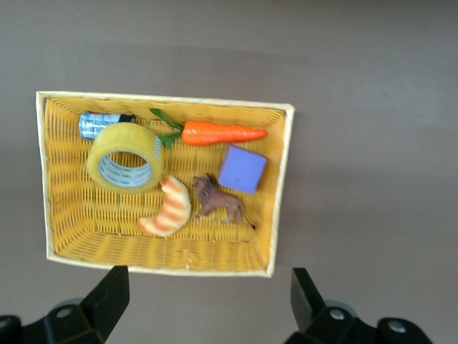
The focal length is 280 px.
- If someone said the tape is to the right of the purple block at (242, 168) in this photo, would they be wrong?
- yes
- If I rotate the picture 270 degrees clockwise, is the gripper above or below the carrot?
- above
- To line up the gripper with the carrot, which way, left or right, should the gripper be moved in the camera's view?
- left
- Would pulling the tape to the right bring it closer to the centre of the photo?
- yes
